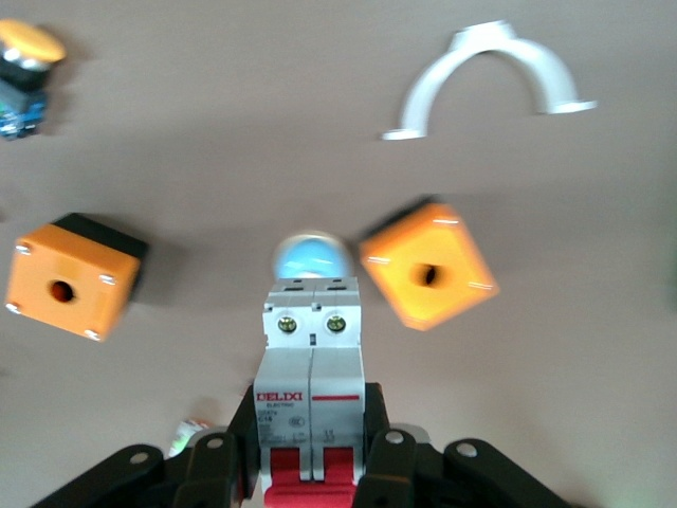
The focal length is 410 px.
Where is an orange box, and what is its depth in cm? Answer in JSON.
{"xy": [421, 258], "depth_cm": 31.3}
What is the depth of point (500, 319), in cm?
41.1
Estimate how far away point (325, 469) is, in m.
0.133
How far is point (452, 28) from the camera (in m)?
0.304
